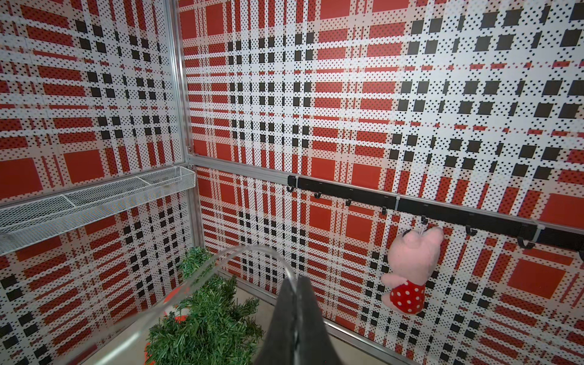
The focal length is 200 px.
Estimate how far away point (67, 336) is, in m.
0.554
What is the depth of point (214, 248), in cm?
89.1
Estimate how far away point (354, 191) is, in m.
0.507
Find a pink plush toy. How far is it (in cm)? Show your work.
Location: (414, 250)
Edge pixels: (396, 310), (420, 233)
Size in pixels = sqrt((420 - 396)^2 + (310 - 233)^2) = 81 px
Actual size: about 18.1 cm
Distance = focal length * actual size / size in pixels = 200 * 18.1 / 81 = 44.7 cm
